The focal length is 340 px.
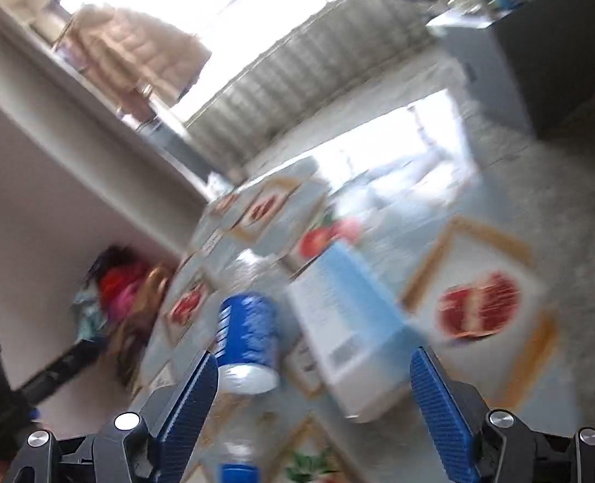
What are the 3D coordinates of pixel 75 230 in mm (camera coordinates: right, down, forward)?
(-1034, -76, 1325)

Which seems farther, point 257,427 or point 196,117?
point 196,117

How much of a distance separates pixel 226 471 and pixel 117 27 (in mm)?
2328

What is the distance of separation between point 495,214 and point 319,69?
2.253 meters

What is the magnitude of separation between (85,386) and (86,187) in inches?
36.59

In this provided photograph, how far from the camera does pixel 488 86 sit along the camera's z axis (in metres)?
0.870

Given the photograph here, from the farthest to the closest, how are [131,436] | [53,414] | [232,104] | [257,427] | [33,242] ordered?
[232,104] > [33,242] > [53,414] > [257,427] > [131,436]

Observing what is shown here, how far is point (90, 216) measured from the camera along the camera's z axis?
4.272 ft

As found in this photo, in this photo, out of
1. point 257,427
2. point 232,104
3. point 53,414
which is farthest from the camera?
point 232,104

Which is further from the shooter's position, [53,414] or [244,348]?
[53,414]

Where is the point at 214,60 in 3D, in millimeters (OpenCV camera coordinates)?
(-601, -1322, 2141)

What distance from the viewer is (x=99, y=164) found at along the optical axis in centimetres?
129.7

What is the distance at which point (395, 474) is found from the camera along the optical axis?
167 millimetres

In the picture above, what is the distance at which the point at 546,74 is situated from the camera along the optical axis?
692mm

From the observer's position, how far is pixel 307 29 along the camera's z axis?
194.8 centimetres

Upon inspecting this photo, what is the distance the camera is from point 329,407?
0.773 feet

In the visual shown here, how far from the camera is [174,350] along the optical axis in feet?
1.541

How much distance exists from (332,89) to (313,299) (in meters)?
2.288

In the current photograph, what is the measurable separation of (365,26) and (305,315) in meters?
2.238

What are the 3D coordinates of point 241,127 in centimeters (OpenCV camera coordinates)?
(-44.2, -90.3, 253.6)

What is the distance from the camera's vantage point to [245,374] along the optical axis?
0.260 m

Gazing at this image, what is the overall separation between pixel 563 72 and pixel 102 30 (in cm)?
226.9

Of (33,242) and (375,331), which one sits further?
(33,242)
